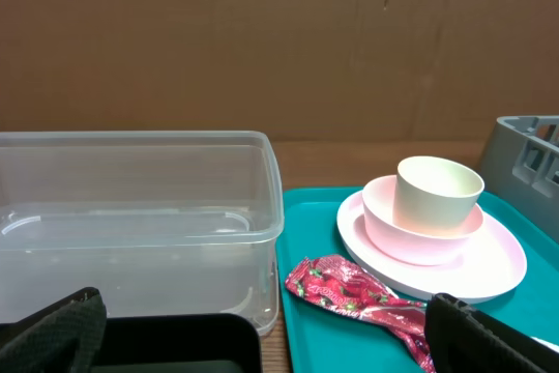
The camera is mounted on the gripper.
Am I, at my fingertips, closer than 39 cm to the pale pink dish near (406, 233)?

yep

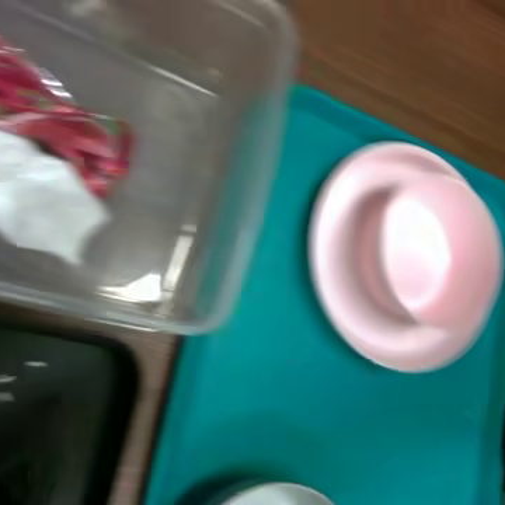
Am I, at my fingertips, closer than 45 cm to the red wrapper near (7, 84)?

yep

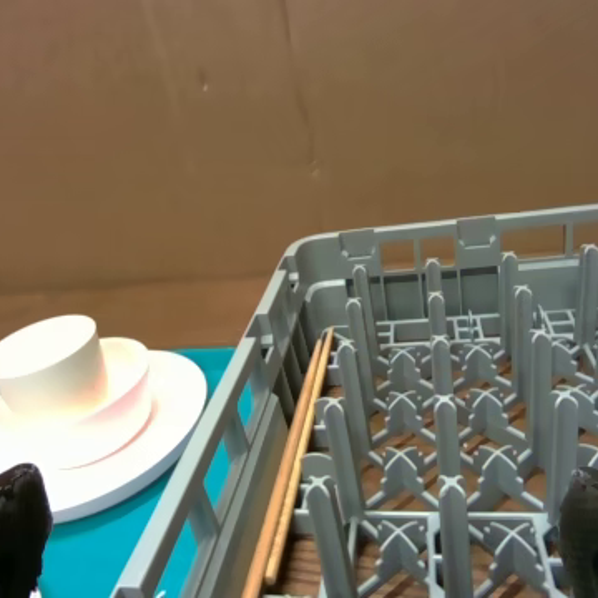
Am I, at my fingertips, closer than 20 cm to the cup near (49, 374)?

nope

